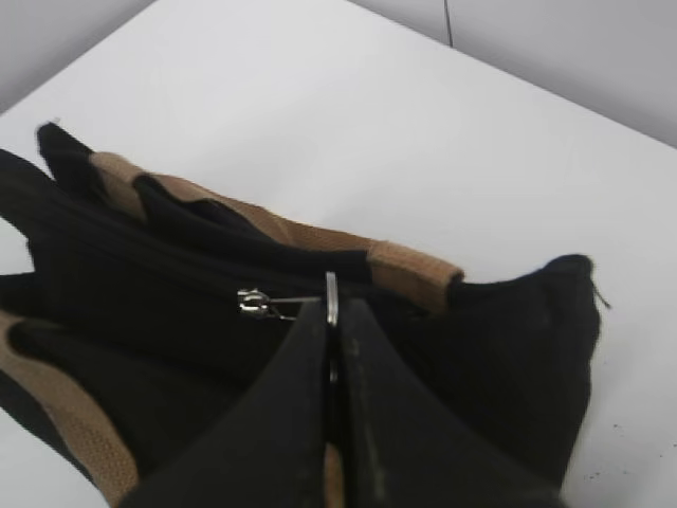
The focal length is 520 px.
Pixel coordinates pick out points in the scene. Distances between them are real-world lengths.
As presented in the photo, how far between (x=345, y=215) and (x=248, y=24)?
0.293 meters

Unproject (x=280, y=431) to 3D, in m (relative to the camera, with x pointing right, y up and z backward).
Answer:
(-0.008, -0.026, -0.070)

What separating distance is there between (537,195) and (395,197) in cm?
10.1

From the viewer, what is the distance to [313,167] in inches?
17.04

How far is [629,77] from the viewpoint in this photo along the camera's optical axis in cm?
42.3

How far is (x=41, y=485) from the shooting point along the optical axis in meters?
0.355

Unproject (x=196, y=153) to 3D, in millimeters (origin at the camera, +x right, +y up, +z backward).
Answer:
(-135, 75, -485)

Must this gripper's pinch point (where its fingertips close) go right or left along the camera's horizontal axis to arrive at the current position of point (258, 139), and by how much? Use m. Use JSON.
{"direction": "left", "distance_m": 0.073}

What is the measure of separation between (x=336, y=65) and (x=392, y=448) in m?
0.466

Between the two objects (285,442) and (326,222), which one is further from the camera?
(326,222)

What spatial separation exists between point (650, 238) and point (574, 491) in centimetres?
15.4

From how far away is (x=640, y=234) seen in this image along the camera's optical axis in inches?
12.60

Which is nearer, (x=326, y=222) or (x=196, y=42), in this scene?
(x=326, y=222)

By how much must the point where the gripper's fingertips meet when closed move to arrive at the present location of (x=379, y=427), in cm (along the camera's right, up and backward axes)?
(0.6, -0.1, 5.0)

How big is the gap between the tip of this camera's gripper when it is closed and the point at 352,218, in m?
0.279

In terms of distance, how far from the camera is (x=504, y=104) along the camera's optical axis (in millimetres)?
412

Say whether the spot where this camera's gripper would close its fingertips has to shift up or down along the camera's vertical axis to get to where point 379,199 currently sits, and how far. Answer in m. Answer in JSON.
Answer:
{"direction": "up", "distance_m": 0.053}

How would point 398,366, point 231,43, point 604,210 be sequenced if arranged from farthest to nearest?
point 231,43 > point 604,210 > point 398,366

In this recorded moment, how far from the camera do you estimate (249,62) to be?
53.3cm

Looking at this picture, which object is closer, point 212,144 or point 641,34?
point 641,34

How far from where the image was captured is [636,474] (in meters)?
0.258

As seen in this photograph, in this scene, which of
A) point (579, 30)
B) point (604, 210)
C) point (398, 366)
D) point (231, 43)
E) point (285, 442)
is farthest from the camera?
point (231, 43)

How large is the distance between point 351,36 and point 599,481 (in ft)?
1.373

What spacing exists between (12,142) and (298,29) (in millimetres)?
352

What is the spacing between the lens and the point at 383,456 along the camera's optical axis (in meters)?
0.064

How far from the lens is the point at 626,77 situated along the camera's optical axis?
424 mm

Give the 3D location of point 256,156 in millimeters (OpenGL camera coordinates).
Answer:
(-75, 70, -460)
